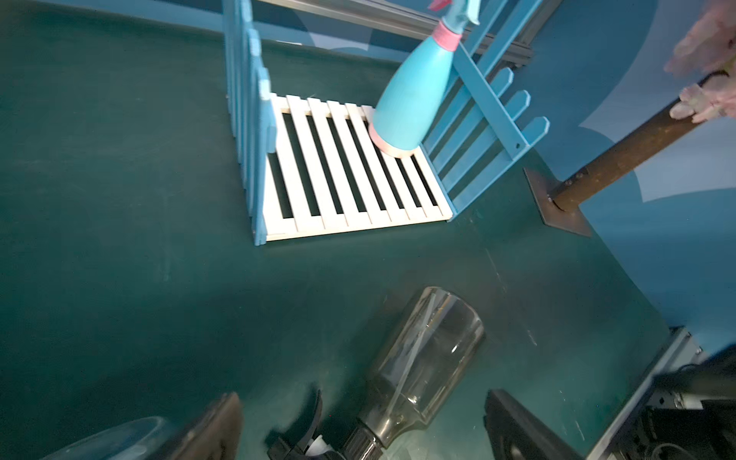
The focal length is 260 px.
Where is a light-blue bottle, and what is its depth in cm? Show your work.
Location: (407, 107)
Edge pixels: (403, 62), (447, 84)
Span in pixels = sqrt((447 - 403)**2 + (84 - 62)**2) = 49 px
Actual span ~ 6.1 cm
Distance = focal length * actual span / span in pixels = 260 * 6.1 / 49 = 32.4 cm
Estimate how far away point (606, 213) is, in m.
0.545
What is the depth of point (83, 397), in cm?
18.1
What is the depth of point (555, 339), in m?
0.374
